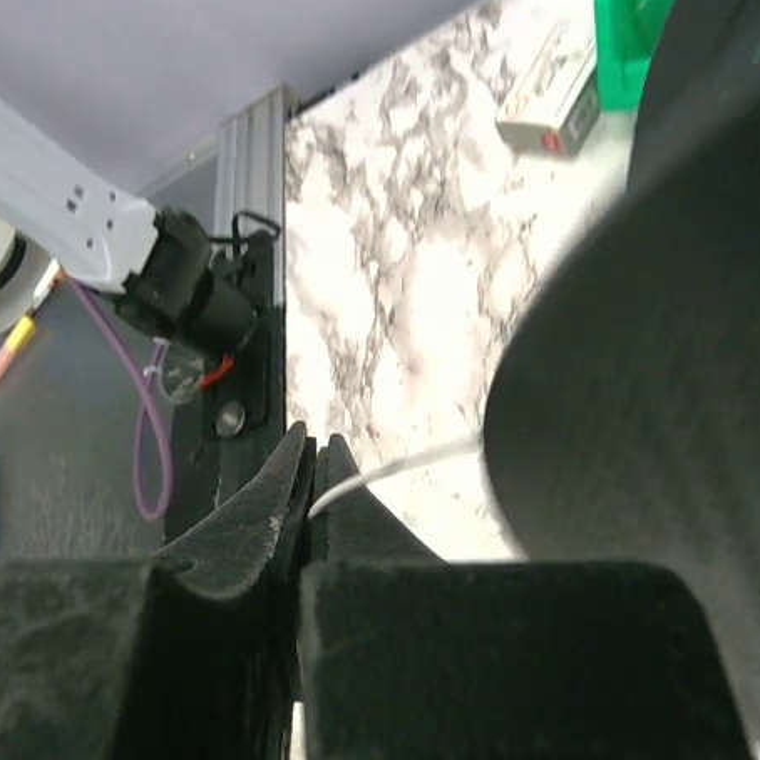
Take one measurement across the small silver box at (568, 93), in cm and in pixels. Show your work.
Actual size ≈ 5.8 cm
Edges: (528, 69), (599, 112)
Size in the image = √((599 − 528)² + (112 − 69)²) = 83 px
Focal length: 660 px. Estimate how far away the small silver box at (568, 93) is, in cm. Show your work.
Distance from the camera = focal length × actual size ÷ size in the image = 660 × 5.8 ÷ 83 = 46.1 cm
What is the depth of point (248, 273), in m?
0.600
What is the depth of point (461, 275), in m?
0.469
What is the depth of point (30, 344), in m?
0.818
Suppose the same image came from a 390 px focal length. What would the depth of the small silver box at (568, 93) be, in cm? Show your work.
Distance from the camera = focal length × actual size ÷ size in the image = 390 × 5.8 ÷ 83 = 27.3 cm
